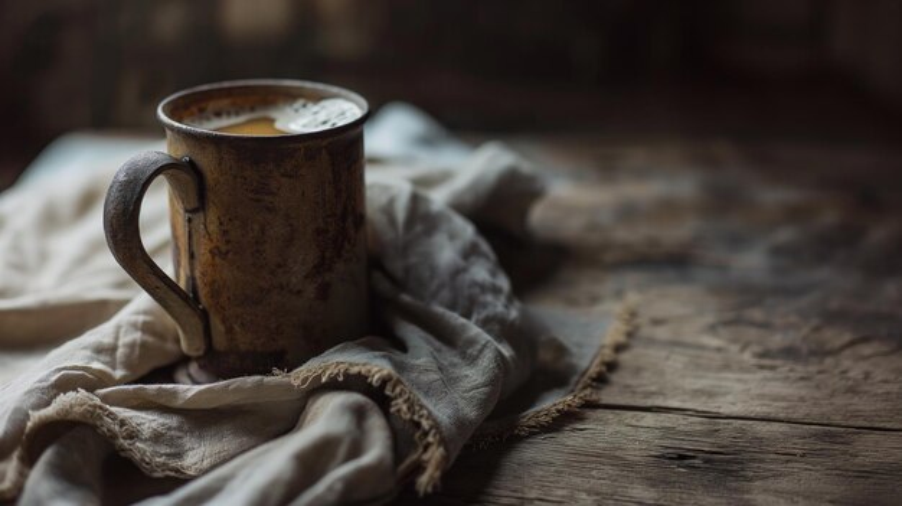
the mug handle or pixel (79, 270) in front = mug handle
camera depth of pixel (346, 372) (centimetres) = 62.6
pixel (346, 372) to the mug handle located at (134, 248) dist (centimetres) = 9.8
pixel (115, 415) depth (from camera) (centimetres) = 61.2
